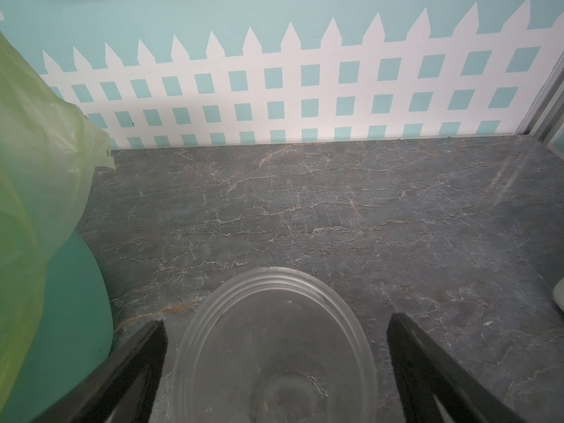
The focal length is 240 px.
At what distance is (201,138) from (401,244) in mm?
396

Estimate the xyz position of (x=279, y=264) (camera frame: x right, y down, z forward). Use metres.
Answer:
(-0.004, 0.051, 0.249)

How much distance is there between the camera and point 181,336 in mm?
207

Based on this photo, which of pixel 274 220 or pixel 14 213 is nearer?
pixel 14 213

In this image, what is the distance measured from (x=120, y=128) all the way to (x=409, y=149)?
0.541 meters

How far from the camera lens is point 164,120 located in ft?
1.474

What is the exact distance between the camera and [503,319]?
0.202 m

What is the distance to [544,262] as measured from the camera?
9.23 inches

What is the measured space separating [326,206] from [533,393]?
0.211m

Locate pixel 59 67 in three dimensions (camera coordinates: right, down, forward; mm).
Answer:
(-399, -241, 398)

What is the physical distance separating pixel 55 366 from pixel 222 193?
227mm

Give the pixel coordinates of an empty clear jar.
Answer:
[275,348]

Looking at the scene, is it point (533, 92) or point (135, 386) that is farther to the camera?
point (533, 92)

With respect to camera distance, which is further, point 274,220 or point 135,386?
point 274,220

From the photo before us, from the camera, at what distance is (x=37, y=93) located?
5.73 inches

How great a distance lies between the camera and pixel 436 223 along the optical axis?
0.896 feet

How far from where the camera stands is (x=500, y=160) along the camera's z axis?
343 millimetres

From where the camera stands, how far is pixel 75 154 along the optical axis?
0.528 ft
